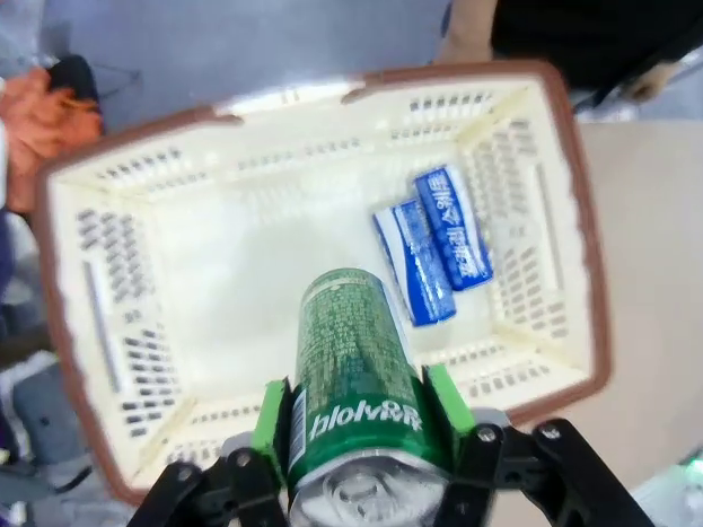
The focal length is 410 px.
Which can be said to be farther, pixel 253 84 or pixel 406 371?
pixel 253 84

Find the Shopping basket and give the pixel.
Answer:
[326,143]

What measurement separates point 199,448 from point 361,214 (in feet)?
0.941

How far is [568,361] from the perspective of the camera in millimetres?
302

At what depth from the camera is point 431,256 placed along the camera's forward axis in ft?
1.320

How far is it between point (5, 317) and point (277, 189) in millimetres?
1431

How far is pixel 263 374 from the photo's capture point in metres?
0.438

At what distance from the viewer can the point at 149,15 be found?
1187mm

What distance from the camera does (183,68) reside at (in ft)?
3.977

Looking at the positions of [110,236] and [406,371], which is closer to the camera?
[406,371]

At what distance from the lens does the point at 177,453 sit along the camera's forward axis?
0.983ft

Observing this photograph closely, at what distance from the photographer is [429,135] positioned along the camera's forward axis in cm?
41.5

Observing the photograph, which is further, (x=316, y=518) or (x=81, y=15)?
(x=81, y=15)

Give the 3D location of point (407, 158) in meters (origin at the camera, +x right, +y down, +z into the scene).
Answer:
(0.063, -0.117, 0.445)

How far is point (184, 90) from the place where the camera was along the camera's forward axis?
1.216 m

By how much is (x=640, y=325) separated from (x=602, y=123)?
0.958 ft

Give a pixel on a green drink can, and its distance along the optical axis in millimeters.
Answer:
[350,374], 131 millimeters

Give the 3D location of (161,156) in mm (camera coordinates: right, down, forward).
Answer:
(-142, -81, 278)

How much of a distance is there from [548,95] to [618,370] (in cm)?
42.6
